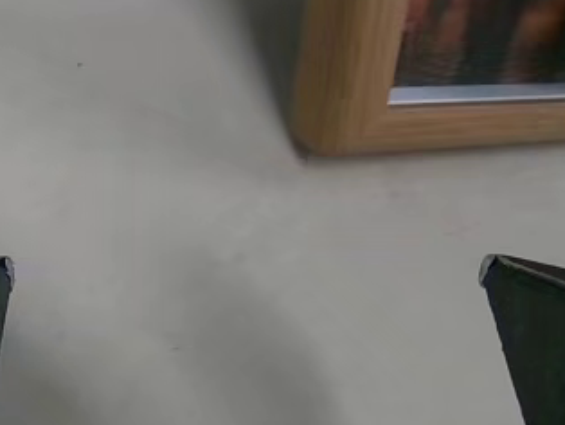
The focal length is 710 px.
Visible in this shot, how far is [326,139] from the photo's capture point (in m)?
0.190

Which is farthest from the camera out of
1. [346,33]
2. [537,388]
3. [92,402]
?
[346,33]

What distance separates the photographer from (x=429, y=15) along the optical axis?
188mm

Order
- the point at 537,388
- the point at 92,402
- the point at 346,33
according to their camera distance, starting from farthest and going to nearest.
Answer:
the point at 346,33
the point at 92,402
the point at 537,388

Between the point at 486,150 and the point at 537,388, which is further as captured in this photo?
the point at 486,150

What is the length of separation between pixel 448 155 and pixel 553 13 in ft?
0.151

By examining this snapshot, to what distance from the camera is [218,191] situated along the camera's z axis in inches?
7.09

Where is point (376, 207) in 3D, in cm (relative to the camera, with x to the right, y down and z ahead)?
(2.4, -0.1, 19.3)

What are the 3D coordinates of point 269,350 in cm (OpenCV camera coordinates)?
(-0.3, 3.0, 15.5)

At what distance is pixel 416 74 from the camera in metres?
0.195

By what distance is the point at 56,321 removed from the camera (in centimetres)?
14.4

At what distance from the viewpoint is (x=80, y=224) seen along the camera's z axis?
162 millimetres

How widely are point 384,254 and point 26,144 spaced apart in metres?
0.094

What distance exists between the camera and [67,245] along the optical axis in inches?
6.18

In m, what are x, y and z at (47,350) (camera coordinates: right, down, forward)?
(-0.048, 0.028, 0.139)

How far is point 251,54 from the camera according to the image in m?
0.216

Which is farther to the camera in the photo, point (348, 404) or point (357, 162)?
point (357, 162)

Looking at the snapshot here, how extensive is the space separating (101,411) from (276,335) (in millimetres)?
43

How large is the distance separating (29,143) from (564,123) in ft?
0.493

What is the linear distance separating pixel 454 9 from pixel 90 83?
0.319 ft

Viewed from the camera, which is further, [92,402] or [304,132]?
[304,132]

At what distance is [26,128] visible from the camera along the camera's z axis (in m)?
0.175

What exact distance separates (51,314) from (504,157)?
0.141m
